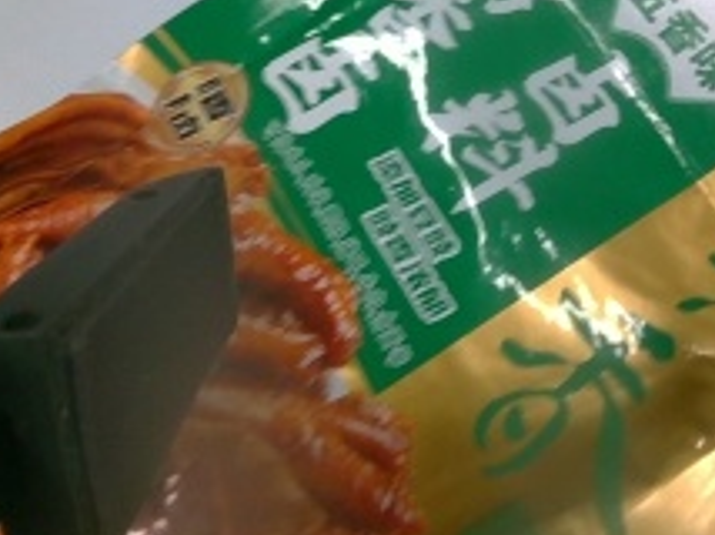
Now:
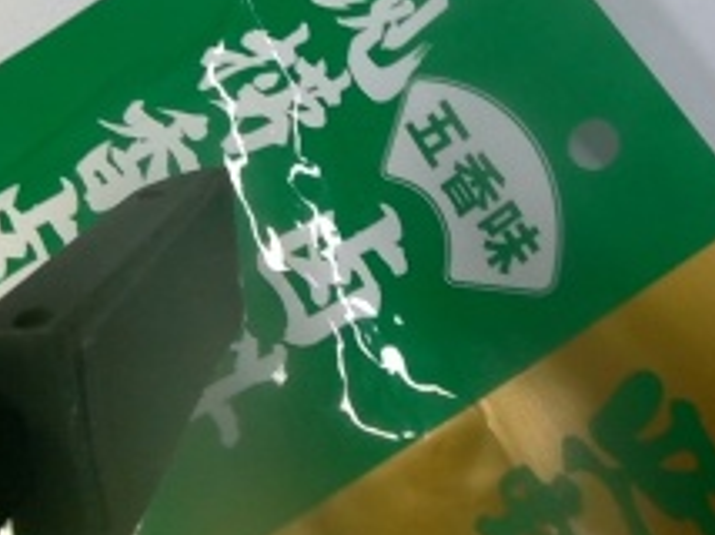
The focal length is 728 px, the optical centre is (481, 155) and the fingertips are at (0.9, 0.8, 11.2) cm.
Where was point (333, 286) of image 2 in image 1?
[582, 105]
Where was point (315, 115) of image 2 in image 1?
out of view
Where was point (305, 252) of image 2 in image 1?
[558, 82]
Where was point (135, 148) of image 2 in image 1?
[415, 9]
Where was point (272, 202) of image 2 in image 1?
[528, 48]
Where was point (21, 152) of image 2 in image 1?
[317, 13]
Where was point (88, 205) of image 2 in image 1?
[380, 50]
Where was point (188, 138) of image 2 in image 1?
[457, 2]
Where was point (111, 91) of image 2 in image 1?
out of view
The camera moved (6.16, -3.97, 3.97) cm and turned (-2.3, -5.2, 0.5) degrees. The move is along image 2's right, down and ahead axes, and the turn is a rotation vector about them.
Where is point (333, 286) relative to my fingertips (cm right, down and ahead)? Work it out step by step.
Same point in image 1: (582, 105)
Lens distortion: small
With the camera's turn undone = (582, 105) rotated by (2.3, 5.2, -0.5) degrees = (650, 73)
Shift in x = 650 - 333 = 317 px
Pixels from centre = 650 - 481 = 169 px
Depth = (focal length · move right - pixels from centre · move ahead) / shift = (728 · 6.16 - 169 · 3.97) / 317 = (4484.48 - 670.93) / 317 = 3813.55 / 317 = 12.0 cm
Right of the camera = (x - centre x) · depth / focal length = (333 - 481) · 12.0 / 728 = -2.4 cm
Down from the camera = (y - centre y) · depth / focal length = (286 - 155) · 12.0 / 728 = 2.2 cm
Offset = (right, down, depth) - fingertips = (-2.4, 2.2, 12.0) - (0.9, 0.8, 11.2) = (-3.3, 1.4, 0.8) cm
Is that point where the fingertips would close? maybe
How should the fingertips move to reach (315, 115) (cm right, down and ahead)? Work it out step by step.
Same point in image 1: out of view, so can't triangulate
Estimated depth ≈ 12.8 cm
Right of the camera = (x - centre x) · depth / focal length = (315 - 481) · 12.8 / 728 = -2.9 cm
Down from the camera = (y - centre y) · depth / focal length = (115 - 155) · 12.8 / 728 = -0.7 cm
Offset = (right, down, depth) - fingertips = (-2.9, -0.7, 12.8) - (0.9, 0.8, 11.2) = (-3.8, -1.5, 1.6) cm
Is that point where the fingertips would close? no
